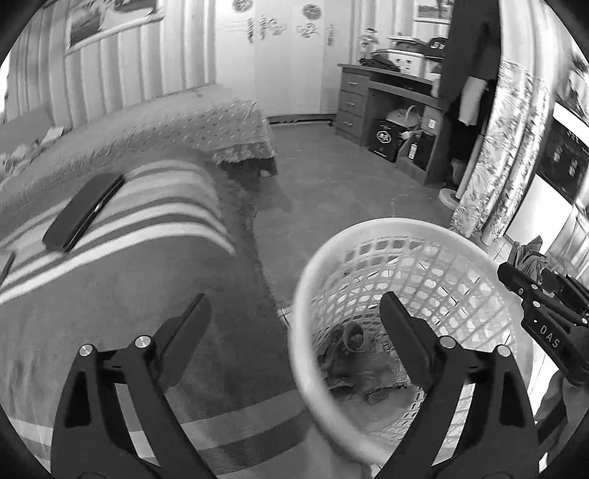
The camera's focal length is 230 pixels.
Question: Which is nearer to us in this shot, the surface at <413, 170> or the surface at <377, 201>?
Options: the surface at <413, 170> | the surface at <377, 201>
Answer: the surface at <377, 201>

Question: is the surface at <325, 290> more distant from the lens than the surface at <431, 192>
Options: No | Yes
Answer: No

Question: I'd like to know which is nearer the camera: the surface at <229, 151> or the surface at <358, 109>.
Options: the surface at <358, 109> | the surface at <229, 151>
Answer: the surface at <229, 151>

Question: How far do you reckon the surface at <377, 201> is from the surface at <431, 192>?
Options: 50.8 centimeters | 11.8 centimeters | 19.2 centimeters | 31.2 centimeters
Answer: 50.8 centimeters

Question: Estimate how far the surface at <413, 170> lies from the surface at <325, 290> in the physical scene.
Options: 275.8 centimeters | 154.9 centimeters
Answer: 154.9 centimeters

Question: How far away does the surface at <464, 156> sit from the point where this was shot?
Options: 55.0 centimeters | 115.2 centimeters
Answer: 115.2 centimeters

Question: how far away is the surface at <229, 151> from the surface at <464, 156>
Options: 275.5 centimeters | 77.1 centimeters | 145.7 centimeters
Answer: 145.7 centimeters

